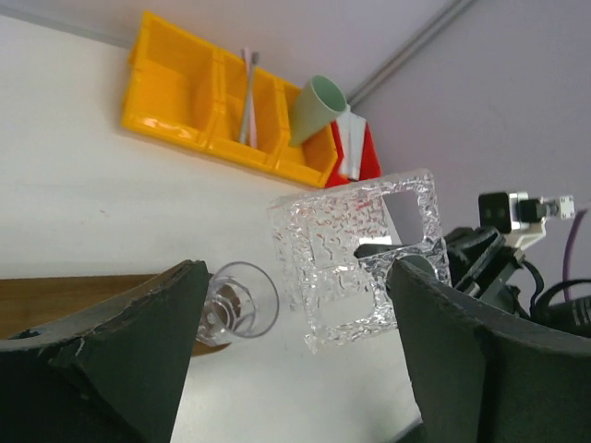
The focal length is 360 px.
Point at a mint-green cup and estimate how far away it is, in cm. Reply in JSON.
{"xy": [320, 101], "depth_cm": 62.3}
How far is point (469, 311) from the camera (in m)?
0.090
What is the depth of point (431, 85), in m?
0.810
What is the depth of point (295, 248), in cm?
22.0
